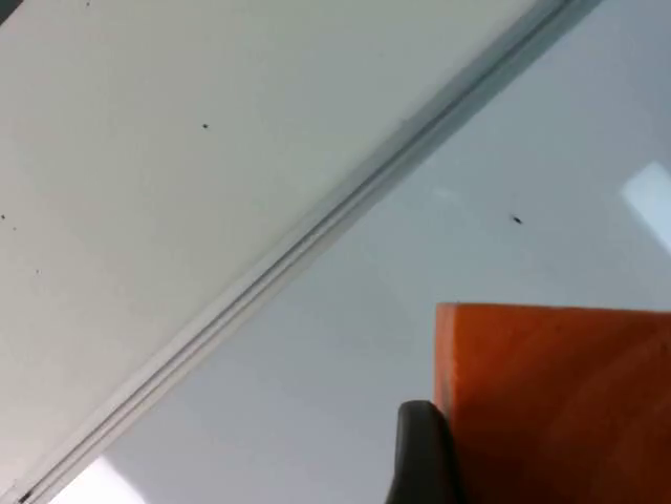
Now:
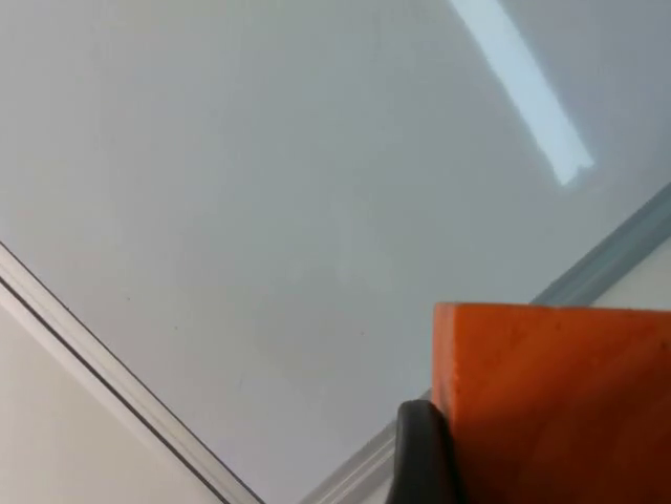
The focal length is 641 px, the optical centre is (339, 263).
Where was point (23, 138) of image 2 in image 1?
out of view
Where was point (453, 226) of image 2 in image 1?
out of view
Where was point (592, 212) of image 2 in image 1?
out of view
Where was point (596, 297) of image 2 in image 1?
out of view
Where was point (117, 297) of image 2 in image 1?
out of view
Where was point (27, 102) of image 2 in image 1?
out of view
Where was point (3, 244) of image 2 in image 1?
out of view
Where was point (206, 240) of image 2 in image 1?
out of view
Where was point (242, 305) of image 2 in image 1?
out of view
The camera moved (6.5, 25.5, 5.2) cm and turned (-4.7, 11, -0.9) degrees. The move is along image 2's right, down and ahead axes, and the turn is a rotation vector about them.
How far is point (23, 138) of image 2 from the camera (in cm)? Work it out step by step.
Match in image 1: out of view, so can't triangulate
Estimated depth ≈ 24.5 cm
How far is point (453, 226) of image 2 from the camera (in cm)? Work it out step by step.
Match in image 1: out of view, so can't triangulate
Estimated depth ≈ 26.0 cm
